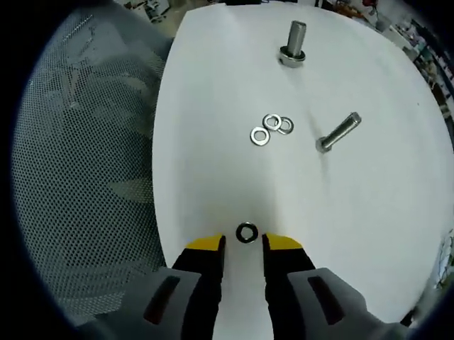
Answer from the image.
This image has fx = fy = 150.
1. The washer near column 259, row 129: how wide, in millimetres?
Approximately 19 millimetres.
